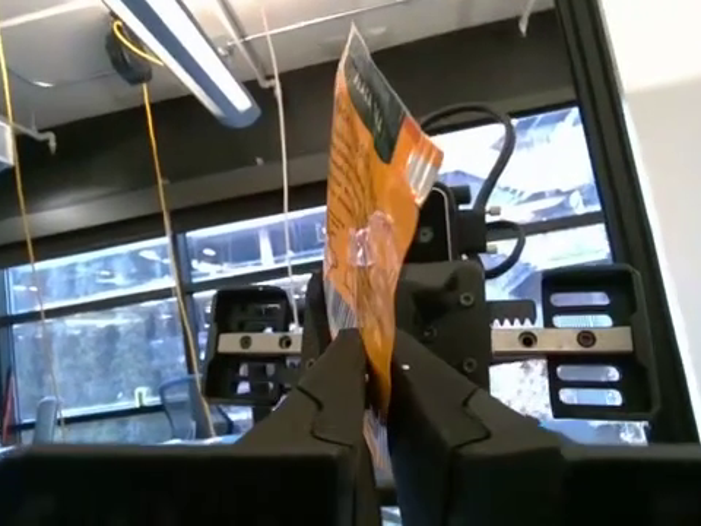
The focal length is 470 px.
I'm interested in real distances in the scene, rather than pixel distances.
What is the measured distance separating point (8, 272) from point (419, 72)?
3.573 metres

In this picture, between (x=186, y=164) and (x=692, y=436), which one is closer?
(x=692, y=436)

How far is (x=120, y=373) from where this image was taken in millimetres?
3523

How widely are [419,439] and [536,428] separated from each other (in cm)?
1.8

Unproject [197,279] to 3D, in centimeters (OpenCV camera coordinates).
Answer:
(-115.0, 12.6, 350.5)

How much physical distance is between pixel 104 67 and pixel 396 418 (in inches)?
143.43

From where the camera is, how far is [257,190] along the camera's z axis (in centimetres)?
340.4

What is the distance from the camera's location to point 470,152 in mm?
3418

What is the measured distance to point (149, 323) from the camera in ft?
11.584

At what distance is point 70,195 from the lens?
3.534 m

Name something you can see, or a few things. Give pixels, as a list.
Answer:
- sachet (370, 190)

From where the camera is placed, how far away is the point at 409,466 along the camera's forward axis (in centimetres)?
8.0

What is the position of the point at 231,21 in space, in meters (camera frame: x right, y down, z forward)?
(-0.740, -1.496, 2.894)

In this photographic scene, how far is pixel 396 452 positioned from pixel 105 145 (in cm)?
405.8

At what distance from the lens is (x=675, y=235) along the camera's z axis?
2.689 metres

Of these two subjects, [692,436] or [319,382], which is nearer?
[319,382]

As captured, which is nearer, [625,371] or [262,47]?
[625,371]

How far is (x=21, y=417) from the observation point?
356.6 centimetres
